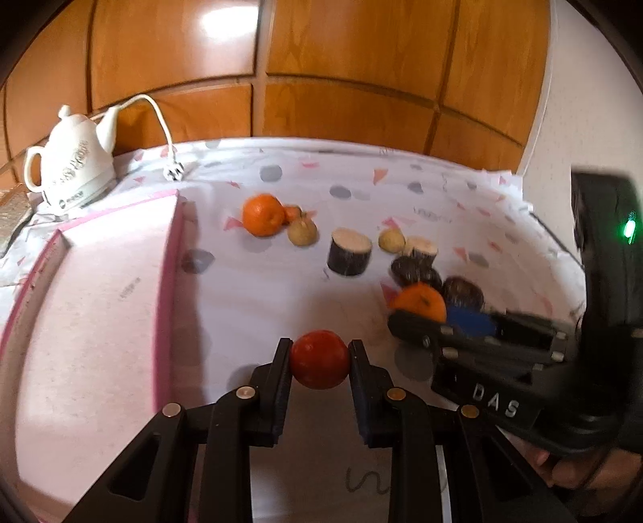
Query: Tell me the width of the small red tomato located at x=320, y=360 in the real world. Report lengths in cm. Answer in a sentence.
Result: Side to side, the width of the small red tomato located at x=320, y=360 is about 2.6 cm.
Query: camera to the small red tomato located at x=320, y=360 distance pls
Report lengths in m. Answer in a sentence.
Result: The small red tomato located at x=320, y=360 has a depth from the camera of 0.100 m.
